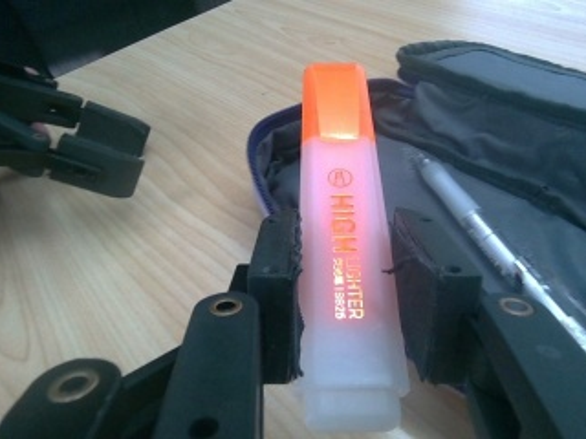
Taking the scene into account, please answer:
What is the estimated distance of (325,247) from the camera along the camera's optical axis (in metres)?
0.10

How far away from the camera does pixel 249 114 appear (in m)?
0.29

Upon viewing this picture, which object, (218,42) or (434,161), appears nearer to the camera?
(434,161)

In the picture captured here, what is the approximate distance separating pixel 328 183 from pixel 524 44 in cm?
29.0

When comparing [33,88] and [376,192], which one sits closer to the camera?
[376,192]

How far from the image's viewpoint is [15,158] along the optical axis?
18.2 cm

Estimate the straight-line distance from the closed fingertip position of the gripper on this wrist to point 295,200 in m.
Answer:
0.09

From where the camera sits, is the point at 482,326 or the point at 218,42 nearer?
the point at 482,326

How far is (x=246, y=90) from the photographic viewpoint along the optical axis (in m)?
0.31

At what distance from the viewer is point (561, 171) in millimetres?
189

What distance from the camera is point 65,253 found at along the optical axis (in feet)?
0.73

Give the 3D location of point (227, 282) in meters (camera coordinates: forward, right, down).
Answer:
(0.194, -0.031, 0.030)

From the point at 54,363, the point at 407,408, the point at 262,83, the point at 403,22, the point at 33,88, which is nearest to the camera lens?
the point at 407,408

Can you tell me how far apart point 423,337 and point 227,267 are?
0.14m

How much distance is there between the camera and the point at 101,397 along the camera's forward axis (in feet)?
0.18

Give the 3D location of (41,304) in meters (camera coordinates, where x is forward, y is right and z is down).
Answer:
(0.200, -0.123, 0.042)

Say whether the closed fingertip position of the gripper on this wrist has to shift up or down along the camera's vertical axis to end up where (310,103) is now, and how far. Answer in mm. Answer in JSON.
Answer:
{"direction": "up", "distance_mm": 50}

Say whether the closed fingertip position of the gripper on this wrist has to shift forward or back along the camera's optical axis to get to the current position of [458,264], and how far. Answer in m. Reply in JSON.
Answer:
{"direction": "back", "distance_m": 0.038}

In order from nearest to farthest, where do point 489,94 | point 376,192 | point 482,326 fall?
point 482,326
point 376,192
point 489,94

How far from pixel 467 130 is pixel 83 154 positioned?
202 mm

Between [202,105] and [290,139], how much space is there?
11.9cm

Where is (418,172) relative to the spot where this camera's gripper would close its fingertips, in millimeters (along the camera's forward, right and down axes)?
(103, 54, -32)

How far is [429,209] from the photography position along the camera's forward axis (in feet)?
0.65

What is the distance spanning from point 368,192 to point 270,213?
65 millimetres

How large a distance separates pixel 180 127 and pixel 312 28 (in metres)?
0.17

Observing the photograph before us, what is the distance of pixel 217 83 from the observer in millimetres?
323

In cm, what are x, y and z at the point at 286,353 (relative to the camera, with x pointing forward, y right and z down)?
(7.7, -0.1, 2.6)
